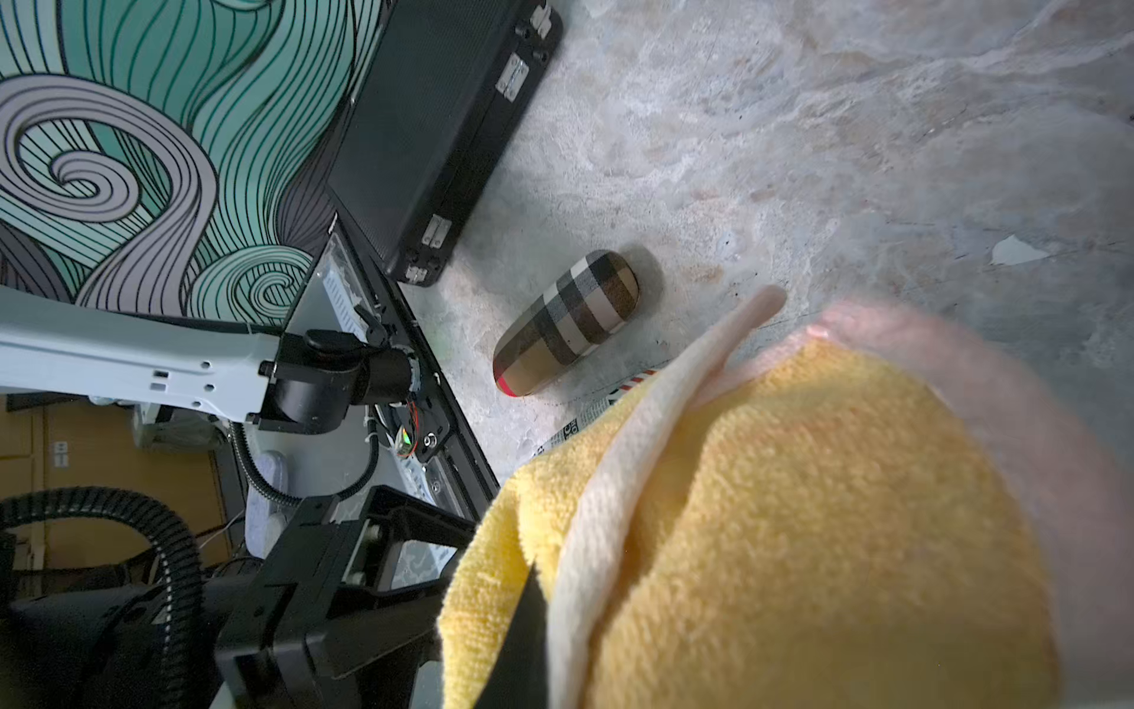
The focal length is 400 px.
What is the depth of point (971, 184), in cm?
23.0
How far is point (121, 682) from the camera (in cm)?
13.9
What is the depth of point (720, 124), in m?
0.31
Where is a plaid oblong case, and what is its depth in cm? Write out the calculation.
Position in the image: (568, 322)
Endpoints: (497, 382), (631, 267)
Size in the image = √((631 − 497)² + (382 − 267)²) = 177 px
True size ≈ 15.6 cm
Depth = focal length × true size ÷ size in the image = 400 × 15.6 ÷ 177 = 35.3 cm
